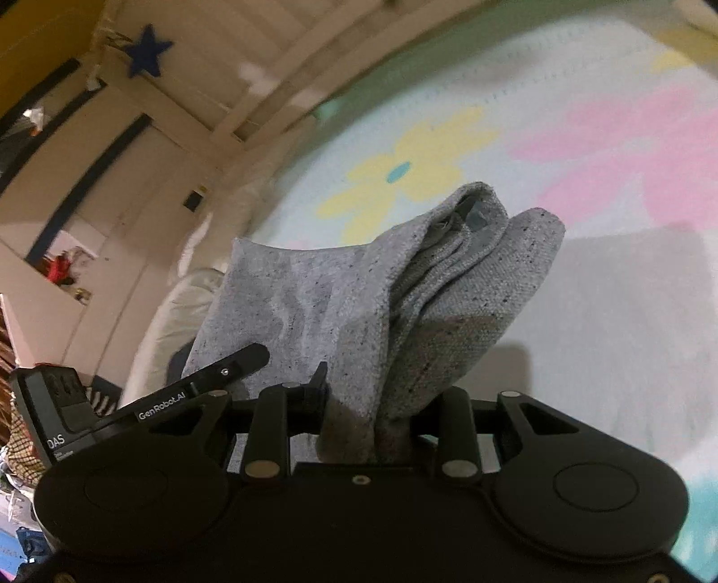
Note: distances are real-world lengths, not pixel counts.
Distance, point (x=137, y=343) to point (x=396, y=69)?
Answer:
1.184 metres
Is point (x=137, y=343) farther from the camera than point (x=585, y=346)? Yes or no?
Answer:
yes
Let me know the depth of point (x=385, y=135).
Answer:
0.593 metres
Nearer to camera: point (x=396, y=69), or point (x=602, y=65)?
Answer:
point (x=602, y=65)
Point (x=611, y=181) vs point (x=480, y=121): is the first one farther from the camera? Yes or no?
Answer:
no
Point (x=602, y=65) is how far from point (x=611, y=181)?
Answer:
0.243 metres
